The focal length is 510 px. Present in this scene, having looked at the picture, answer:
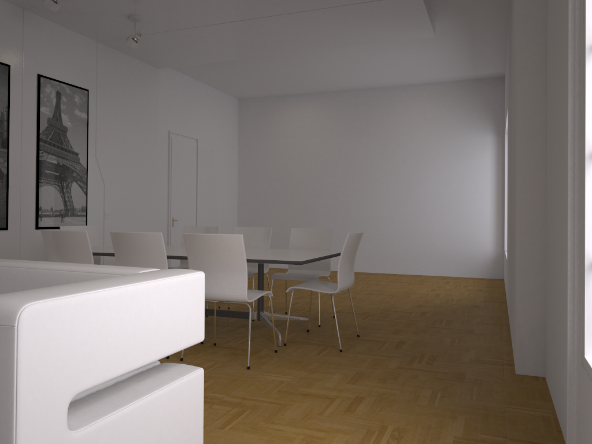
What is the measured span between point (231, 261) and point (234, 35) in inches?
152

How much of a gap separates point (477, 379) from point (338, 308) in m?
2.64

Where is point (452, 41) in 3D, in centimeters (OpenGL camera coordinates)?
(218, 236, -713)

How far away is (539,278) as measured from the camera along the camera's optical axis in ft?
11.2

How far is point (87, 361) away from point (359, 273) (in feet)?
27.8

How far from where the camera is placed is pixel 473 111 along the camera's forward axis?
9057 millimetres

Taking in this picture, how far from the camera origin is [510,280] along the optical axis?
4762 millimetres

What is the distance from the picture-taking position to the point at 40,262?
2.09m

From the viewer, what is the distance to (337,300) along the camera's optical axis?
21.0ft

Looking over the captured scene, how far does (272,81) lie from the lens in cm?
929

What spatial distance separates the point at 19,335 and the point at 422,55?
24.7ft

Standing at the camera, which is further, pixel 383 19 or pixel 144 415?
pixel 383 19

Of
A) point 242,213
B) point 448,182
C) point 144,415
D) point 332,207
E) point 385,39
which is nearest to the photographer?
point 144,415

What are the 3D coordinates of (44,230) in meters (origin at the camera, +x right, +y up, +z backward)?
(-2.02, -0.16, -4.13)

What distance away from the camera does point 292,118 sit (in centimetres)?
1031

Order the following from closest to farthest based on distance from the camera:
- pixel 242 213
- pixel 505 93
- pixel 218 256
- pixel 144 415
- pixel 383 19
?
pixel 144 415 < pixel 218 256 < pixel 383 19 < pixel 505 93 < pixel 242 213

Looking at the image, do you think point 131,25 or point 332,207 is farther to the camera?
point 332,207

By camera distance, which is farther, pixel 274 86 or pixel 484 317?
pixel 274 86

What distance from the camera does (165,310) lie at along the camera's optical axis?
165 centimetres

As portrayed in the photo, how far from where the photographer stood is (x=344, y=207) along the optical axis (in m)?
9.89

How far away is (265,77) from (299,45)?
2319 mm

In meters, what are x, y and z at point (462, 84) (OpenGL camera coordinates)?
(2.97, 2.26, -9.12)

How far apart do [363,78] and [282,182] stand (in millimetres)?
2645
